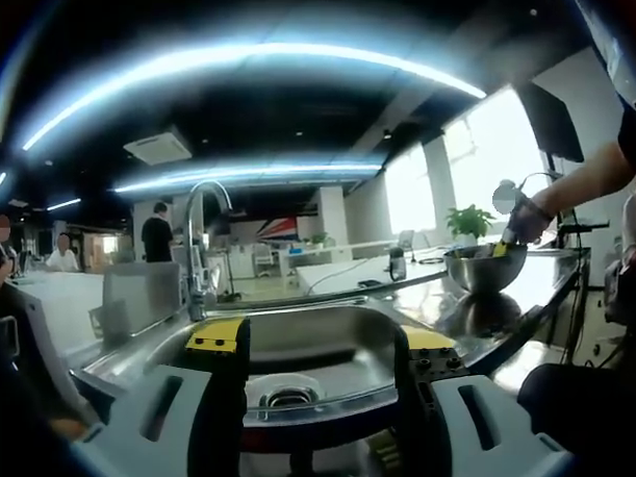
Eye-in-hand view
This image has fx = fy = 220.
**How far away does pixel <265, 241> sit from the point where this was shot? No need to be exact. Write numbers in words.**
Four hundred seventy-eight centimetres

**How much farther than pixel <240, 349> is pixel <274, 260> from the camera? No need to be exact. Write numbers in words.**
Four hundred seventy centimetres

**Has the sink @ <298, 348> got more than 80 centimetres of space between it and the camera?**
No

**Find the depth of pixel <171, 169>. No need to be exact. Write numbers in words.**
Three hundred fifteen centimetres

